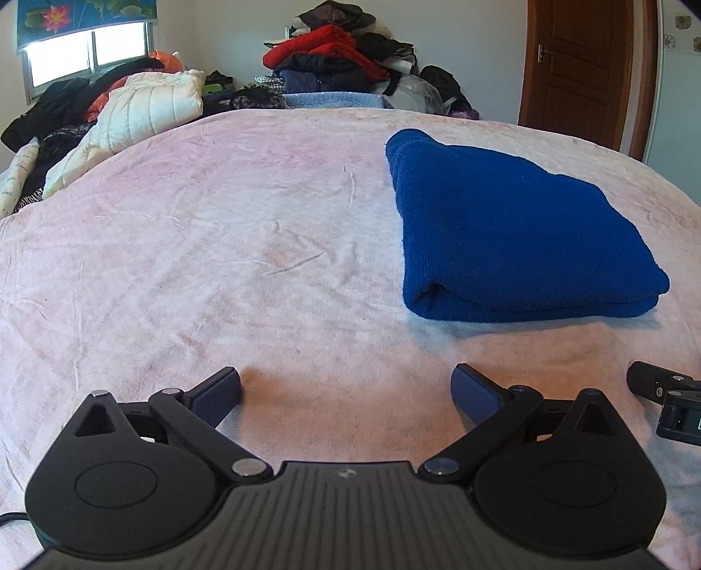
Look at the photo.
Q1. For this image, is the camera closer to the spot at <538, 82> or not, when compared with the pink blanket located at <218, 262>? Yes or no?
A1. No

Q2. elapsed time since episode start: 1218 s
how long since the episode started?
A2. It has been 1218 s since the episode started.

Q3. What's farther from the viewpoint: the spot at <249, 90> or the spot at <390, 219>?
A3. The spot at <249, 90>

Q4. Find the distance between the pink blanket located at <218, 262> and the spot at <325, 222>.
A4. 9.0 centimeters

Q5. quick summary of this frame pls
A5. A gripper faces a folded blue cloth on a pale pinkish sheet, with heaps of clothes and bedding, a window and a brown door behind.

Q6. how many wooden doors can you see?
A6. There is one wooden door.

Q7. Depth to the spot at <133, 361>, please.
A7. 14.4 centimeters

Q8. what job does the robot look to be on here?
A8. Folding laundry, by the look of it.

